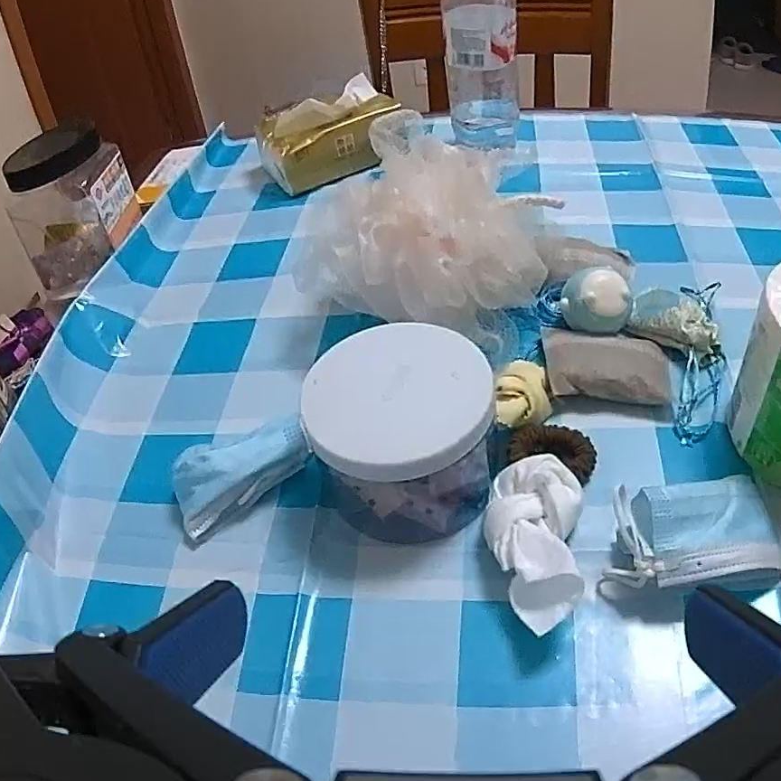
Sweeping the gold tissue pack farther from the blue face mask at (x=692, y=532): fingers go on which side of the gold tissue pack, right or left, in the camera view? right
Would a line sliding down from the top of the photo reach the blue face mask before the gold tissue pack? no
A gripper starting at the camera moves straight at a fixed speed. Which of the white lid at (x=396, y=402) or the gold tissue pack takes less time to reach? the white lid
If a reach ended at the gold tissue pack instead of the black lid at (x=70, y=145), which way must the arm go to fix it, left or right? left
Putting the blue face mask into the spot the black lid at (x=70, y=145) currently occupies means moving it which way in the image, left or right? left
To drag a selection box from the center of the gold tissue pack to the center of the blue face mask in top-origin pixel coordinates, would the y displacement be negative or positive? positive
